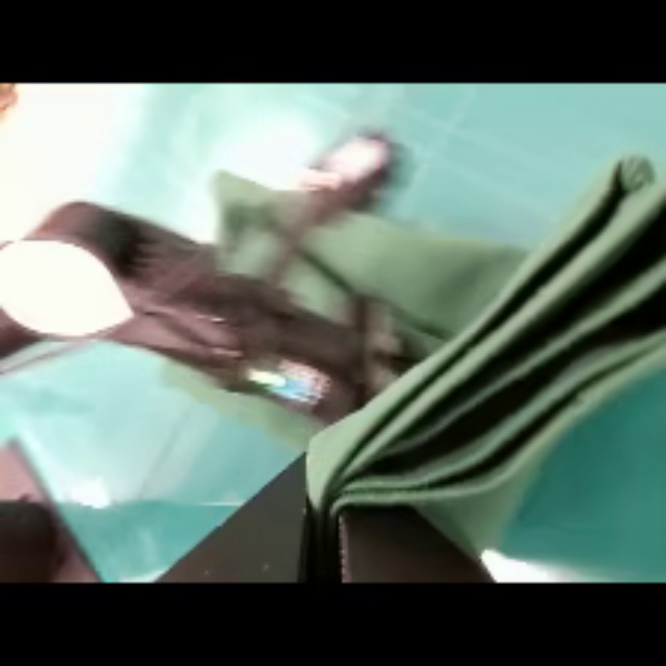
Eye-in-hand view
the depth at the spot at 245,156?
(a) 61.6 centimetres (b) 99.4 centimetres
(a)
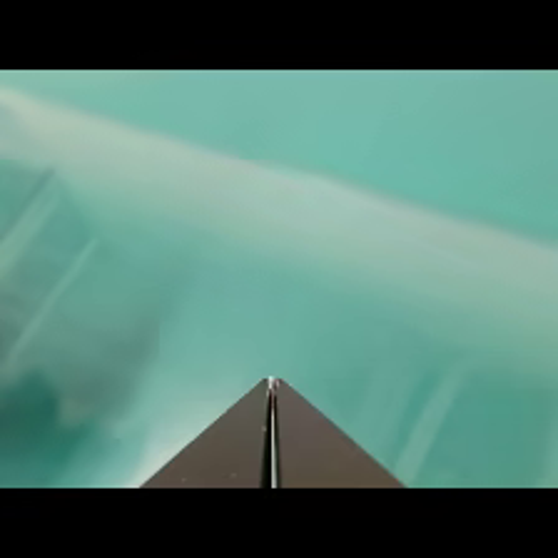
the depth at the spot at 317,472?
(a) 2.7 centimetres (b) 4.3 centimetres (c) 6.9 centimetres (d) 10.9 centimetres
(d)
